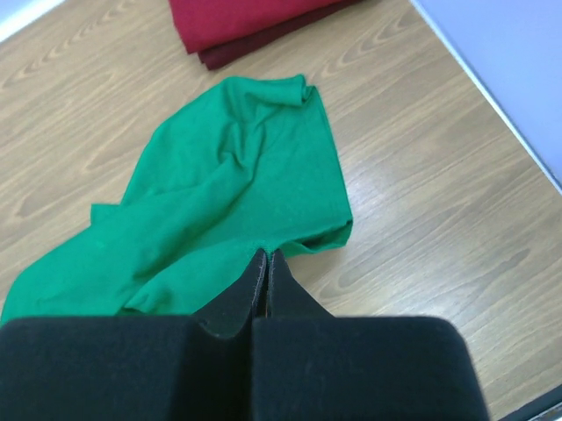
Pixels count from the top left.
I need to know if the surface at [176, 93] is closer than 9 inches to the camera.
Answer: no
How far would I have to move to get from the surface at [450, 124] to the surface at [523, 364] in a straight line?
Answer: 10.2 inches
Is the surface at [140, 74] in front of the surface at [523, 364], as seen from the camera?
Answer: no
